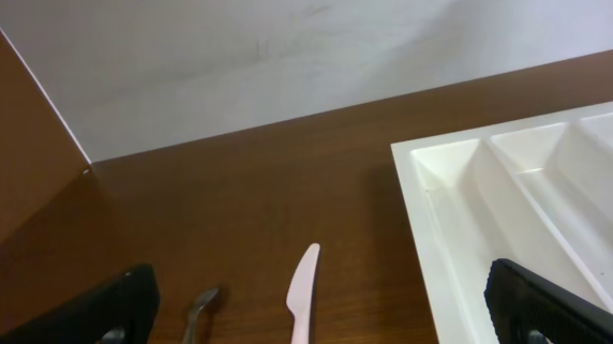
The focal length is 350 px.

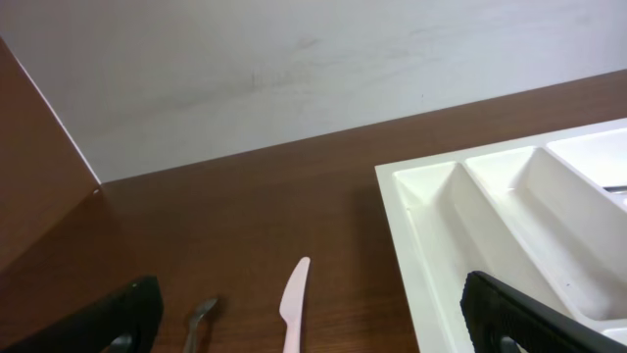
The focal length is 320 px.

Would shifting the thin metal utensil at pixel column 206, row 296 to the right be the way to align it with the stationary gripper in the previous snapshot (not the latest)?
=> Yes.
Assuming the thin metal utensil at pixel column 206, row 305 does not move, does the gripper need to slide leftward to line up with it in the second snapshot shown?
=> Yes.
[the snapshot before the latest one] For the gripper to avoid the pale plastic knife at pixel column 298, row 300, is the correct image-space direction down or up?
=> Up.
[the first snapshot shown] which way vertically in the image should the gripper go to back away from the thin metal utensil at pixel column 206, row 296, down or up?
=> Up.
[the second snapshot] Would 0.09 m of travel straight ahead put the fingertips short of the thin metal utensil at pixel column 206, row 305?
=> Yes.
